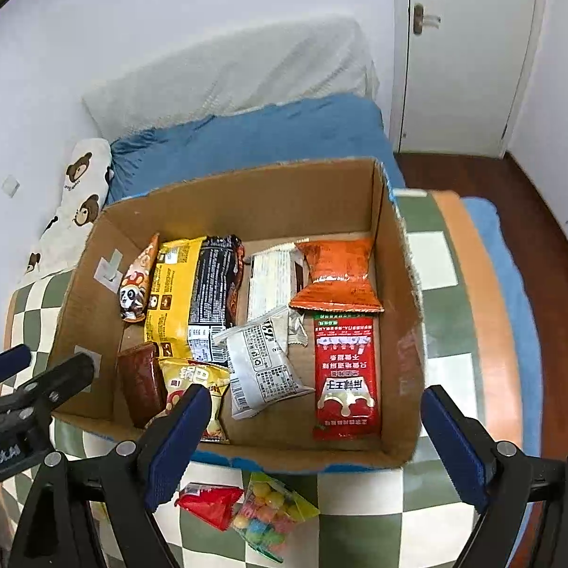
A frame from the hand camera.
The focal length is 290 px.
> What's the depth to the open cardboard box at (392, 290)?
21.2 cm
> Where in the image do you see a white pack, and how far from the camera (in centimeters)?
(263, 361), 24.1 cm
> At which pixel can you see a red sachet, and how far away, in centimeters?
(348, 377), 24.2 cm
